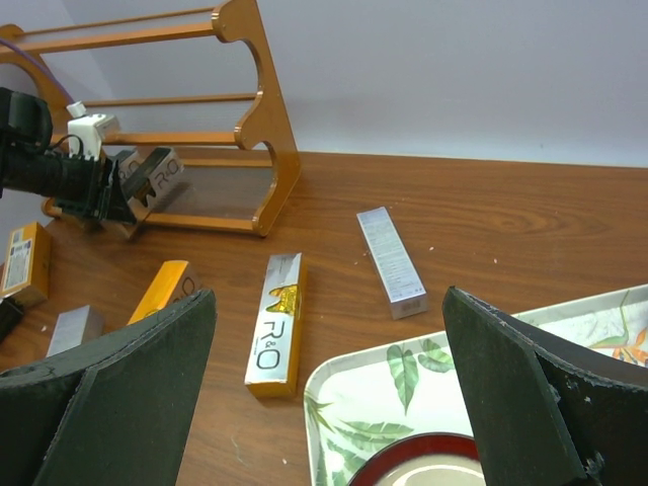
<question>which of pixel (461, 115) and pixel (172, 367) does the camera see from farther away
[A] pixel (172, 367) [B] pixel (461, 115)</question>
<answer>[B]</answer>
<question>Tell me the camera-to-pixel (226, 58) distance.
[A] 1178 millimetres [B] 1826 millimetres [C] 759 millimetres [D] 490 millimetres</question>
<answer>[C]</answer>
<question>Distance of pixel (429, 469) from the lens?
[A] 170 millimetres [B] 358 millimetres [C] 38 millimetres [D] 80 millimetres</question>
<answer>[B]</answer>
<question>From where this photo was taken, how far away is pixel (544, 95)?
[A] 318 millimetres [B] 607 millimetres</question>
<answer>[B]</answer>
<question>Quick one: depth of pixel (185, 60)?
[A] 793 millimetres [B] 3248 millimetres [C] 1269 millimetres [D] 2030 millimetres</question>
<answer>[A]</answer>
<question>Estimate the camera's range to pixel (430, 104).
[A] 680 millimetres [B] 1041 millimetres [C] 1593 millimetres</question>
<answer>[A]</answer>
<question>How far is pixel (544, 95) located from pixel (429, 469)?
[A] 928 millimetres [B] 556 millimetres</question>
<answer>[B]</answer>
